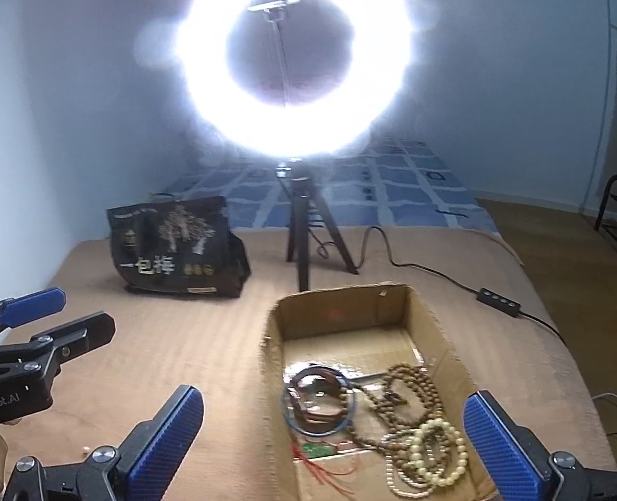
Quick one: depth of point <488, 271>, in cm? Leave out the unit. 48.9
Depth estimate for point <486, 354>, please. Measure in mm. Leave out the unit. 335
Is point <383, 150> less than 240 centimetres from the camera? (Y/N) Y
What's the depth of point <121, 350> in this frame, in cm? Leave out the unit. 38.9
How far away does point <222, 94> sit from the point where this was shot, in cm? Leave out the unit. 37.1
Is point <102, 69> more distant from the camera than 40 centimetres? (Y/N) Y
